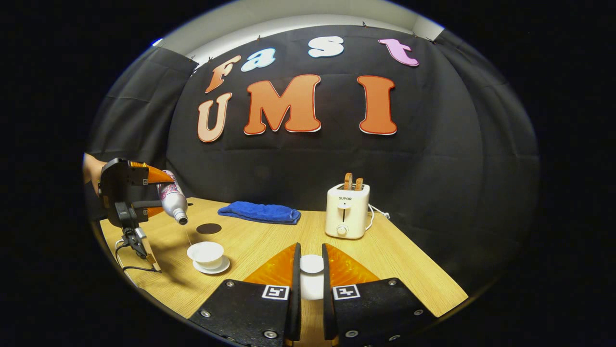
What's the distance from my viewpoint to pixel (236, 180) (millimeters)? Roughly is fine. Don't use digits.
seven hundred thirty-three millimetres

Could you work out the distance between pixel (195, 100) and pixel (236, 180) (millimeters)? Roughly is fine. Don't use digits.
eight hundred four millimetres

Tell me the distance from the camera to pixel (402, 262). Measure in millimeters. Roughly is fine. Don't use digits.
two hundred sixty-two millimetres

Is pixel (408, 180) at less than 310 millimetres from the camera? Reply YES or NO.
NO

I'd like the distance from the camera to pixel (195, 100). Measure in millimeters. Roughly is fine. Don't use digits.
seven hundred fifty-two millimetres

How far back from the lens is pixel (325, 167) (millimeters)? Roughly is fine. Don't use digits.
six hundred thirty-one millimetres

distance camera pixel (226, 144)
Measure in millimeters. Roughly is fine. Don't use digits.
seven hundred eleven millimetres

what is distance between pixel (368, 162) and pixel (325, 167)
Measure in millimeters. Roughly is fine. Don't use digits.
one hundred eighty-one millimetres

